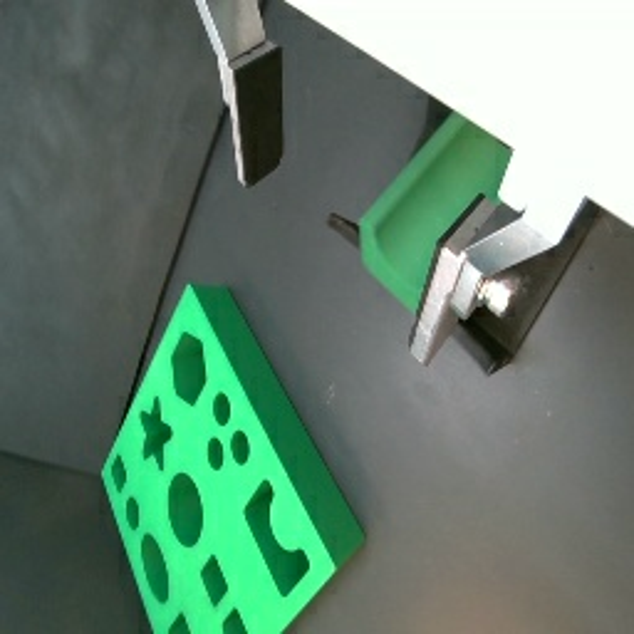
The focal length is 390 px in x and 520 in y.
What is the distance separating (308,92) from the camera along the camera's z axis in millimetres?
355

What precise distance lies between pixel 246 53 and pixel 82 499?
0.530m

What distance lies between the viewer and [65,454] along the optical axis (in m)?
0.526

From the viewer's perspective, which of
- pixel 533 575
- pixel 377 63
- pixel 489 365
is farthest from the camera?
pixel 377 63

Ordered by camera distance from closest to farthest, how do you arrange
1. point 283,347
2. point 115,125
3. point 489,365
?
1. point 489,365
2. point 283,347
3. point 115,125

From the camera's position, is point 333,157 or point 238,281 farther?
point 238,281

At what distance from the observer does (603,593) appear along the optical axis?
9.06 inches

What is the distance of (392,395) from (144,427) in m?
0.268

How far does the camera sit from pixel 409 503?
0.977 ft

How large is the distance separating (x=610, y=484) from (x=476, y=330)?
102 mm

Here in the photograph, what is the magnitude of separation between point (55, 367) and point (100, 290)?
0.102m

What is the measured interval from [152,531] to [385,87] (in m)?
0.390

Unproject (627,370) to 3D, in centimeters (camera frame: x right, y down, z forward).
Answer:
(18.6, 2.2, 22.4)

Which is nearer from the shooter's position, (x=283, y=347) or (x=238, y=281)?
(x=283, y=347)

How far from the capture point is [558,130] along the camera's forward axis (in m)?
0.062

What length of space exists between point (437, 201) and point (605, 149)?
18.0 centimetres

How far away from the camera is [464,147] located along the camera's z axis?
0.240 meters

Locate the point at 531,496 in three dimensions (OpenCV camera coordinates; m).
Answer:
(0.145, 0.087, 0.251)

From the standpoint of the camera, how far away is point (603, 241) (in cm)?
23.1

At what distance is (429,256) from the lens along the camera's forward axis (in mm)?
221

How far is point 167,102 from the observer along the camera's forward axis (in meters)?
0.397

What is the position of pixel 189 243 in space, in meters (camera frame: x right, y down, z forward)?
(-0.139, -0.066, 0.447)

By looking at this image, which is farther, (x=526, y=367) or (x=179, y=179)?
(x=179, y=179)
